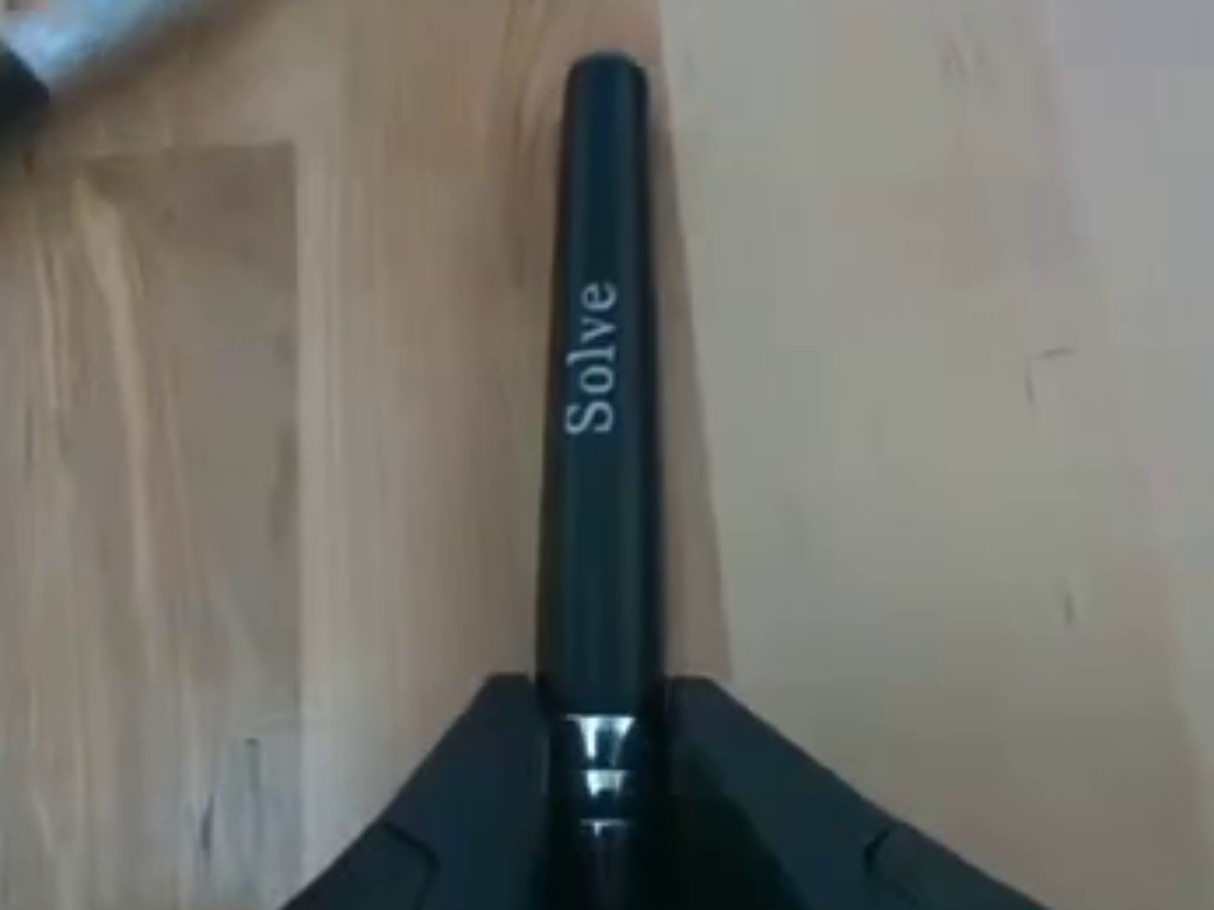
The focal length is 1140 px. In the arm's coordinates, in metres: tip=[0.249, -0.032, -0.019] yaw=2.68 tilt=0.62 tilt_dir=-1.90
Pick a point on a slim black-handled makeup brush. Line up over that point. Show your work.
Slim black-handled makeup brush: pixel (596, 425)
Spot straight below the gripper: (609, 737)
Error right in the image ≈ -0.001 m
Error up in the image ≈ 0.026 m
Image right, in the arm's axes = (cos(yaw), sin(yaw)) = (cos(2.68), sin(2.68)) = (-0.895, 0.445)
Image up, in the arm's axes = (-sin(yaw), cos(yaw)) = (-0.445, -0.895)
Move = error right × image right + error up × image up = -0.001 × (-0.895, 0.445) + 0.026 × (-0.445, -0.895) = (-0.011, -0.024) m
Target = tip + move = (0.249, -0.032) + (-0.011, -0.024) = (0.238, -0.056) m
Distance to move = √((-0.011)² + (-0.024)²) = 0.026 m
Lined up before the move (within 0.02 m)? 0.026 ≥ 0.02, so no
